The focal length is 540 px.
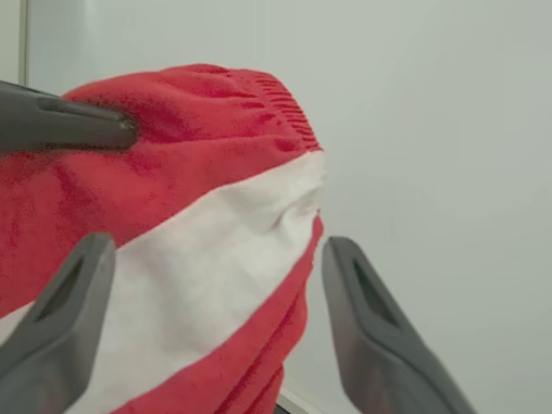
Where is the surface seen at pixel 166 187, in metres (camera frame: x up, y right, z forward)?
(0.005, -0.031, 0.144)

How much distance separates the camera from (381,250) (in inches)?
26.09

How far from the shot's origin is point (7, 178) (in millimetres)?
145

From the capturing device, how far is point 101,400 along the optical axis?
0.407 feet

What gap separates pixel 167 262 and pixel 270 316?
3.1 cm

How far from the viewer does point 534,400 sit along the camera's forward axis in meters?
0.588

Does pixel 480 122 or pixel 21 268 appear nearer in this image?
pixel 21 268

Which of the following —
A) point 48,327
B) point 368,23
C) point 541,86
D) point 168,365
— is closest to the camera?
point 48,327

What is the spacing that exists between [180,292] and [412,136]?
1.715ft

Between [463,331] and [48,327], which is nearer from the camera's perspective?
[48,327]

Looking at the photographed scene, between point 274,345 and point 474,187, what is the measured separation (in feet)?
1.617

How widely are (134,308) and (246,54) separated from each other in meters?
0.648

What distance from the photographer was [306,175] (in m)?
0.154

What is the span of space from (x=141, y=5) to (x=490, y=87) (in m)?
0.560

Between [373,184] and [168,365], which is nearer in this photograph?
[168,365]

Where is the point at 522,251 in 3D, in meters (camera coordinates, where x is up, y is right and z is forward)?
(-0.046, 0.253, 0.567)

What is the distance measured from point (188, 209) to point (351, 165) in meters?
0.543

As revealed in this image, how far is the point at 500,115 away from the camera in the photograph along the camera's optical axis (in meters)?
0.555

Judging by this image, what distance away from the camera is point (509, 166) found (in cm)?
55.9

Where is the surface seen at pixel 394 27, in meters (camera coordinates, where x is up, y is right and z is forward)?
(0.200, 0.130, 0.603)

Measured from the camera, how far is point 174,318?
0.433 feet

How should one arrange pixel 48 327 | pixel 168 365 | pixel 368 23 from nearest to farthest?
pixel 48 327 → pixel 168 365 → pixel 368 23

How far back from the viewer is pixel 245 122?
15.6 cm
